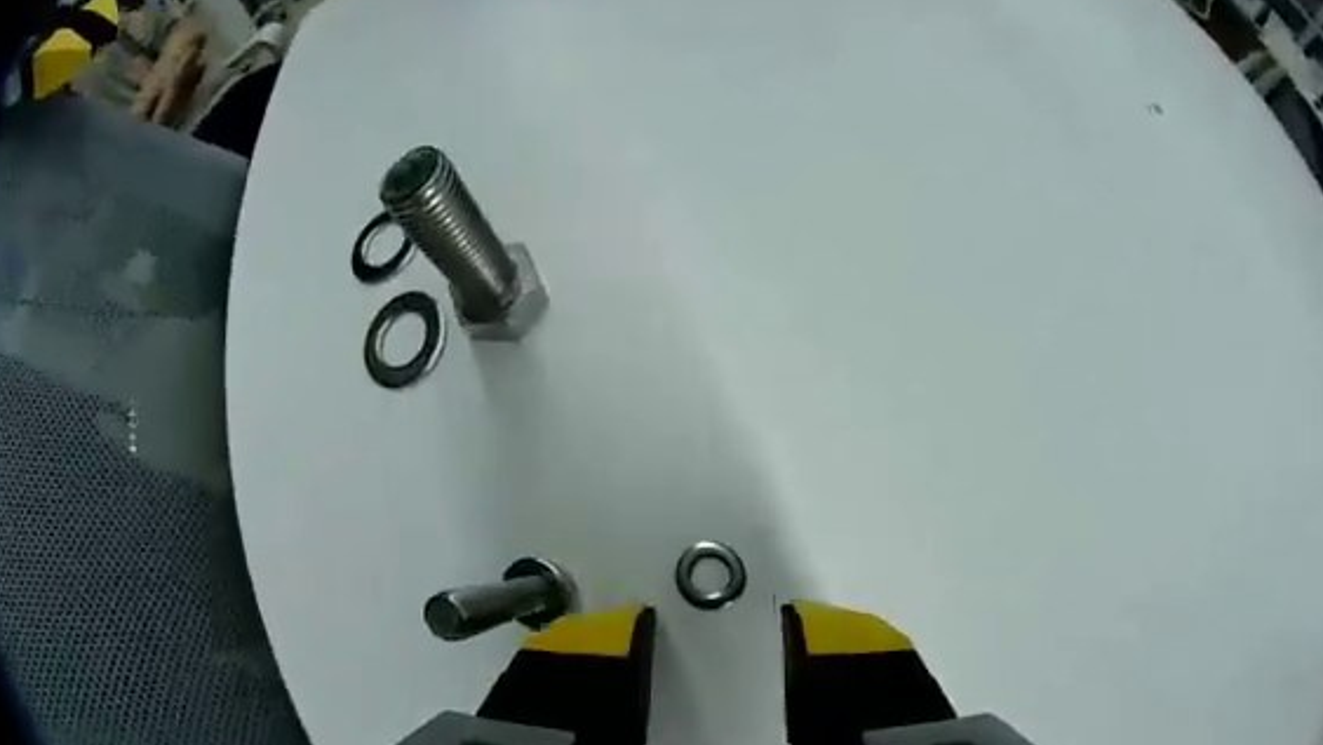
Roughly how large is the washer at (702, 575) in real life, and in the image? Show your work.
Physical size ≈ 2.0 cm
Edges: (675, 575), (746, 575)
Apparent size = 746 − 675 = 71 px
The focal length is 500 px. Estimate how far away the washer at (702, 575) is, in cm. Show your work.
Depth = focal length × physical size ÷ apparent size = 500 × 2.0 ÷ 71 = 14.1 cm
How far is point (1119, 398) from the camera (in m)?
0.143
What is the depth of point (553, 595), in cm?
12.3
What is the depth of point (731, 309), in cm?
15.4
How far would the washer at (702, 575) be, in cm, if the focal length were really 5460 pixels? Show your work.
Depth = focal length × physical size ÷ apparent size = 5460 × 2.0 ÷ 71 = 153.8 cm
